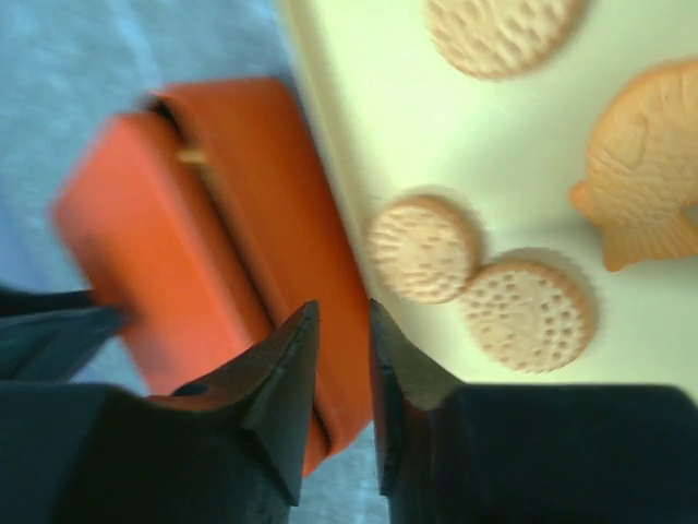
Prompt: nearer the camera? the surface at (497, 57) or the surface at (465, 118)
Response: The surface at (497, 57).

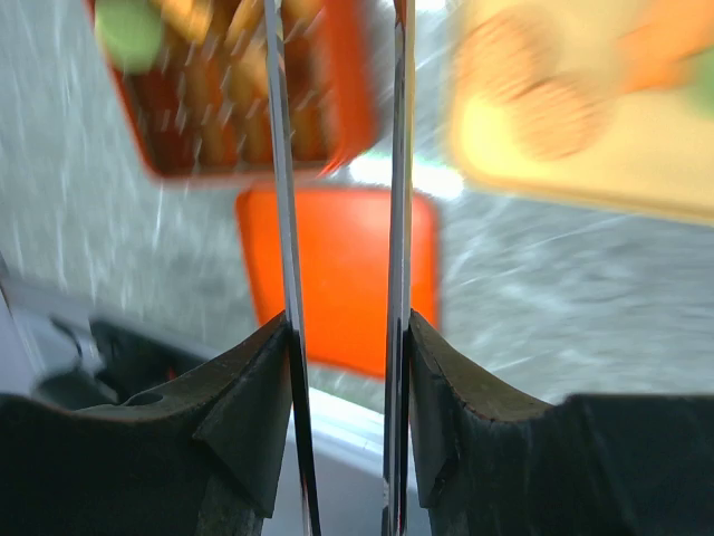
Prompt: nearer the camera? the surface at (277, 429) or the surface at (430, 51)
Response: The surface at (277, 429).

